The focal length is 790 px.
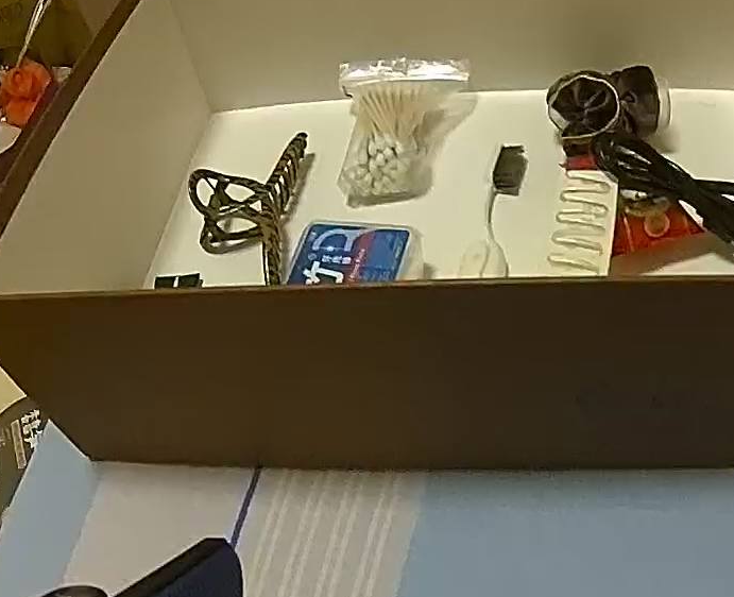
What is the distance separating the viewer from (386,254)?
1.158 feet

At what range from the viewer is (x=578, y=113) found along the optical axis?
0.393 m

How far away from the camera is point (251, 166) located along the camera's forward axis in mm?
457

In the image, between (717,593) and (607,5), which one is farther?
(607,5)

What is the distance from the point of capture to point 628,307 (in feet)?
0.716

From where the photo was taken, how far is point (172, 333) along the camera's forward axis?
0.256m

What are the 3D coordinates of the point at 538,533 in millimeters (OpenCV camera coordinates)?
(64, 90, 289)

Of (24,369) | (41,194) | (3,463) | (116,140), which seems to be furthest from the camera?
(3,463)

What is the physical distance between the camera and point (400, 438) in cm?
29.5

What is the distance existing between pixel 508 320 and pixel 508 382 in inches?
1.39

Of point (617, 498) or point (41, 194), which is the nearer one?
point (617, 498)

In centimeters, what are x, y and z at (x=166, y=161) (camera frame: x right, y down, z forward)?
(-11.6, -7.8, 44.1)

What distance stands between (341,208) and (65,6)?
0.905 meters

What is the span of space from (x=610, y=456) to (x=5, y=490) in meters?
0.506

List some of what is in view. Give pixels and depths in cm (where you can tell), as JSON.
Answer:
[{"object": "checked tablecloth", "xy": [545, 582], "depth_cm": 27.6}, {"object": "blue packet", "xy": [354, 253], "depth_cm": 35.6}, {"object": "brown box", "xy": [449, 370], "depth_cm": 25.5}, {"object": "black cable", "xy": [694, 189]}]

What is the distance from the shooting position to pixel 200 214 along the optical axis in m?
0.440

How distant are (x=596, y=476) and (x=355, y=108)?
0.268 metres

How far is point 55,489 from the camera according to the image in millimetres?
346
